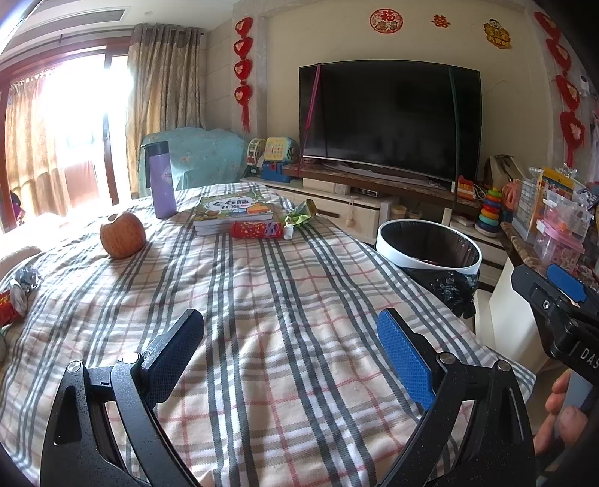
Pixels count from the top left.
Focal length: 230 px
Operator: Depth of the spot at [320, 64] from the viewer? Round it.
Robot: 120 centimetres
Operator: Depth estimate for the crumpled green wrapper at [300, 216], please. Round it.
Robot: 44 centimetres
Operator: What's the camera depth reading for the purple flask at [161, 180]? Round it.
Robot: 49 centimetres
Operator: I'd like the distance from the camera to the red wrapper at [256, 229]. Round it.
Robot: 40 centimetres
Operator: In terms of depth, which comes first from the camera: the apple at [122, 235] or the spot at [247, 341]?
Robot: The spot at [247, 341]
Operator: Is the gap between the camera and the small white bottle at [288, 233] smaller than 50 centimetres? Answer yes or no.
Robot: Yes
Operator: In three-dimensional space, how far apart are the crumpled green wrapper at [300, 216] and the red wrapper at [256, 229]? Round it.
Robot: 9 centimetres
